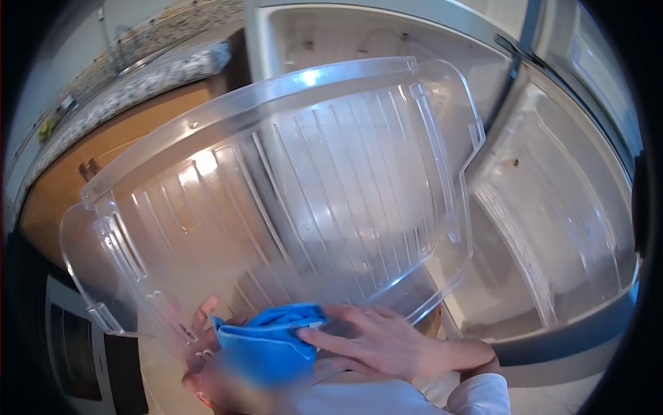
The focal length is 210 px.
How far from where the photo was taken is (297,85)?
170 mm

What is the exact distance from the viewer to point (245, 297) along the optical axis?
479 mm

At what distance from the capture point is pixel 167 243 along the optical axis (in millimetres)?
176

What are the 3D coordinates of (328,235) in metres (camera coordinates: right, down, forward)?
(0.019, 0.202, 1.335)

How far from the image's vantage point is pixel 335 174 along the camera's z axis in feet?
3.48

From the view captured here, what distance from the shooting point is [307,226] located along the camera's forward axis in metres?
1.40

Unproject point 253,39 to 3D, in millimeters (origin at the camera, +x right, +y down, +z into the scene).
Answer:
(-108, -247, 232)

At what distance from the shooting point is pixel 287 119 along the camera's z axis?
3.387ft

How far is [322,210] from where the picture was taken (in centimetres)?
125.7

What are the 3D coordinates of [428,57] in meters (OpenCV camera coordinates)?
(0.330, -0.472, 0.498)

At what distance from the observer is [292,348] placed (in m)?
0.20

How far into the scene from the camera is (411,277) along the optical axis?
308 millimetres
